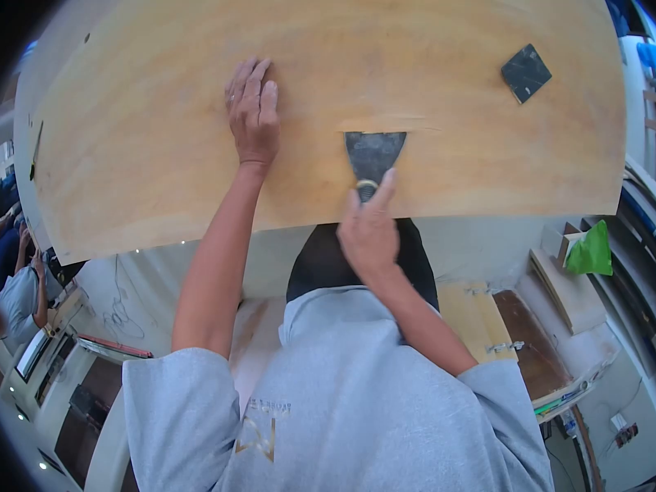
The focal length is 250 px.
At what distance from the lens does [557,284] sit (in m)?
0.980

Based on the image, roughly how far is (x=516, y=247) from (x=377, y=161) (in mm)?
1468

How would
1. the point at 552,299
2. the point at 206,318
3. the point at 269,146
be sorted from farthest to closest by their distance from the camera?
the point at 552,299 → the point at 269,146 → the point at 206,318

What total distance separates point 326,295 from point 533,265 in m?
1.458

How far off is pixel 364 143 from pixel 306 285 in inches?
13.46

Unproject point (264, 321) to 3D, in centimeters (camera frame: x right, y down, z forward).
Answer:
(-38.7, 44.5, 143.2)

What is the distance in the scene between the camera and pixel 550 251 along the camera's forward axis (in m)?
1.073

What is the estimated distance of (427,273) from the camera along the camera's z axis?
2.018ft

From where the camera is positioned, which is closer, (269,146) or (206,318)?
(206,318)

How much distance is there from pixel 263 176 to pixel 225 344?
0.231 metres

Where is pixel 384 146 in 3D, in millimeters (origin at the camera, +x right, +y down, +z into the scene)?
(82, -151, 352)

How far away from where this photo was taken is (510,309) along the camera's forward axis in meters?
1.191

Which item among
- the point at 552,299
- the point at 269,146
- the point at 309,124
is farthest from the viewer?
the point at 552,299

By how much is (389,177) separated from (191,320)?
0.324 meters

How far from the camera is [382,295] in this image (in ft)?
1.147

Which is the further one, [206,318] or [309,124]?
[309,124]

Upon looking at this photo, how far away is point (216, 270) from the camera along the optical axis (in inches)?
11.35

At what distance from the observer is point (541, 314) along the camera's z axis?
1087 mm

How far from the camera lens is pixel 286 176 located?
403 mm

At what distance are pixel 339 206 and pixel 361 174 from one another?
0.213 feet

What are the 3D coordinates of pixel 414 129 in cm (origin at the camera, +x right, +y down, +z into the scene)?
(12.7, -17.8, 33.6)

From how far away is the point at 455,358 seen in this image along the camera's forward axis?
1.016ft
